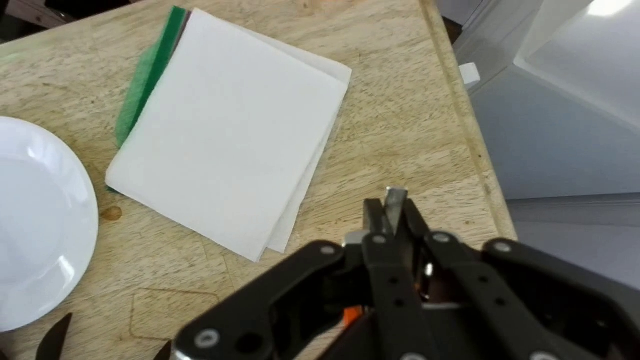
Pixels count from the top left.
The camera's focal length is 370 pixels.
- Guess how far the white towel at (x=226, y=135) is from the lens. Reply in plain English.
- In camera coordinates, the white towel at (x=226, y=135) has a depth of 30.4 centimeters.
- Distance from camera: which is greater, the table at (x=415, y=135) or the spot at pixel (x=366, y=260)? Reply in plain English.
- In terms of distance to the camera, between the table at (x=415, y=135) and the spot at pixel (x=366, y=260) the larger belongs to the table at (x=415, y=135).
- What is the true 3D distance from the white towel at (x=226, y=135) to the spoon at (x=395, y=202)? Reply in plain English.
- The vector from the white towel at (x=226, y=135) to the spoon at (x=395, y=202) has a length of 18.7 centimeters.
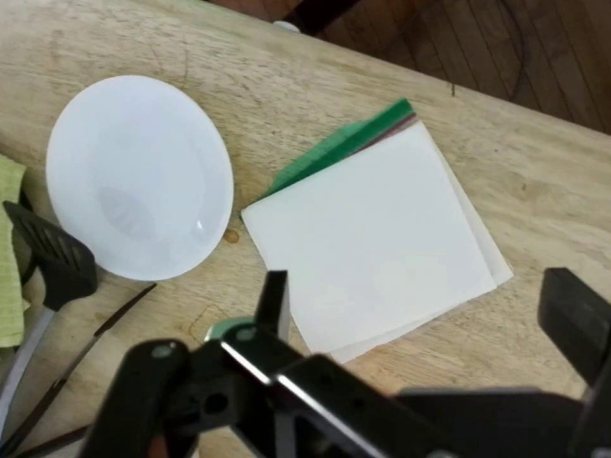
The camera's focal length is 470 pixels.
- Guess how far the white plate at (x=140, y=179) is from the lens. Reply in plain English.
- In camera coordinates, the white plate at (x=140, y=179) has a depth of 40.9 centimeters.
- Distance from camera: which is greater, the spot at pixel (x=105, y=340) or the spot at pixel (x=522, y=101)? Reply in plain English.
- In terms of distance to the camera, between the spot at pixel (x=105, y=340) and the spot at pixel (x=522, y=101) the larger belongs to the spot at pixel (x=522, y=101).
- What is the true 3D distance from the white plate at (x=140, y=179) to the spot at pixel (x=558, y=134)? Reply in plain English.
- The vector from the white plate at (x=140, y=179) to the spot at pixel (x=558, y=134) has a length of 33.6 centimeters.
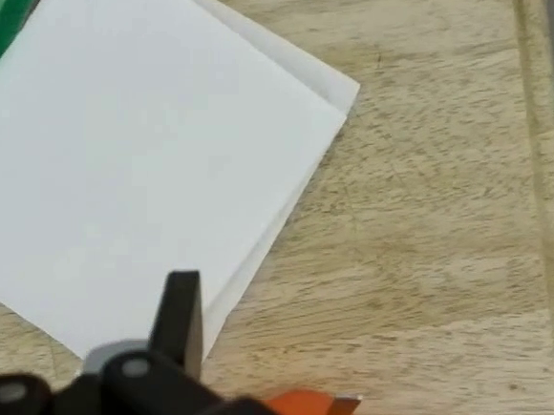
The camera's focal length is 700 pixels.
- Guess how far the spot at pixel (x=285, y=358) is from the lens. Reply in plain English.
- In camera coordinates, the spot at pixel (x=285, y=358) has a depth of 33.3 centimeters.
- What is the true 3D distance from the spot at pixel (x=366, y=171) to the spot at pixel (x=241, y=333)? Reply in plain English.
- The vector from the spot at pixel (x=366, y=171) to the spot at pixel (x=241, y=333) has a length of 9.7 centimeters.
